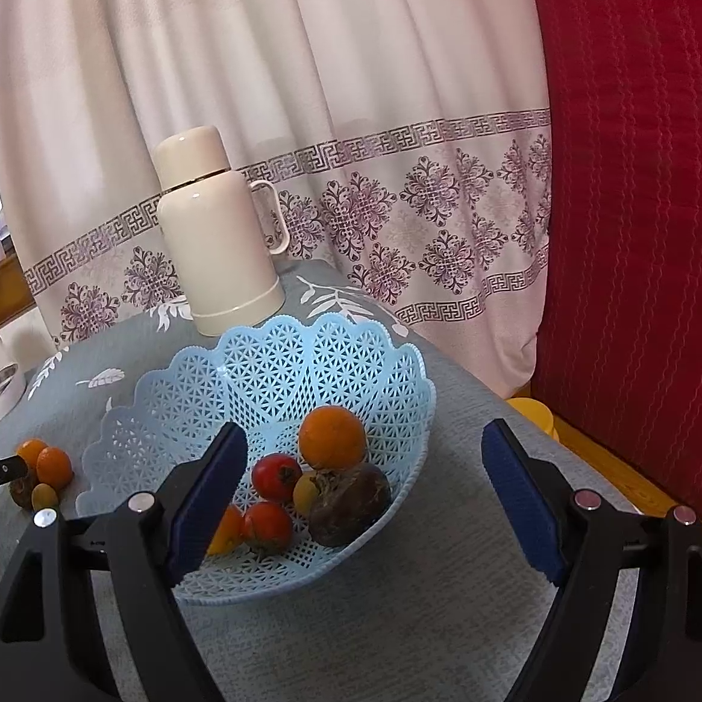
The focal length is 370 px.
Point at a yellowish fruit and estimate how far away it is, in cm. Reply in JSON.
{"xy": [302, 485], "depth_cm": 17.2}
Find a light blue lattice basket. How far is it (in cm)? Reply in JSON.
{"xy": [263, 379], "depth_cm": 27.6}
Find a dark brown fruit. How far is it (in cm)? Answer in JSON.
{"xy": [353, 498], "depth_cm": 13.7}
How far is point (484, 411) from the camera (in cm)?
22.1
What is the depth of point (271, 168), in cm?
62.2
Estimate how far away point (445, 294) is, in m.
0.829
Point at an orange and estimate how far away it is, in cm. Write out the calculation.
Pixel: (332, 433)
Opposite edges: (298, 437), (365, 437)
Span in pixels = 365 - 298 = 67 px
Actual span ≈ 3.7 cm
Depth = focal length · actual span / span in pixels = 370 · 3.7 / 67 = 20.4 cm
